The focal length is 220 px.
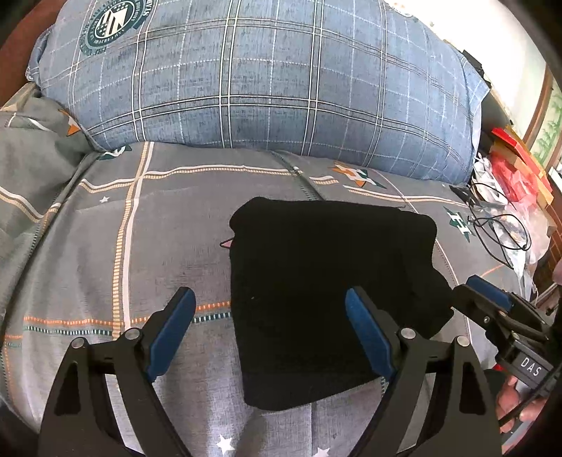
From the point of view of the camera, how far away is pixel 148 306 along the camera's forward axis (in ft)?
0.491

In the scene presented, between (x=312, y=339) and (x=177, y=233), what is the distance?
161 mm

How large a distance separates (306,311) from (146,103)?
383 mm

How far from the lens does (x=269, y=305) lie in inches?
5.01

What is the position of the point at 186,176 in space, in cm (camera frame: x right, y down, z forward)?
(-11.5, -7.2, 27.3)

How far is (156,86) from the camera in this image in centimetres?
26.7

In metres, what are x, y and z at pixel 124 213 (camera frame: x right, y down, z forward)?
(-0.171, -0.019, 0.209)

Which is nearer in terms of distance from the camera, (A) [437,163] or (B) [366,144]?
(B) [366,144]

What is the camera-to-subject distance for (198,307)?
161 mm

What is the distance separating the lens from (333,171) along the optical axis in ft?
1.187

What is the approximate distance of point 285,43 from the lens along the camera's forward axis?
27.3 cm

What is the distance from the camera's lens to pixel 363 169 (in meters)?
0.406

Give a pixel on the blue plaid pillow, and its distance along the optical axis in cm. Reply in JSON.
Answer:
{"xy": [263, 77], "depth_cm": 30.3}

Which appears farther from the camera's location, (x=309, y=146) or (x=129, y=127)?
(x=309, y=146)

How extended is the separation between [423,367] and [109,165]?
0.414 m

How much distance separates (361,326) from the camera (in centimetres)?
8.7

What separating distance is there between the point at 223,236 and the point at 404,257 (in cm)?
17.1

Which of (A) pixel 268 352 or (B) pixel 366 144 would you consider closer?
(A) pixel 268 352
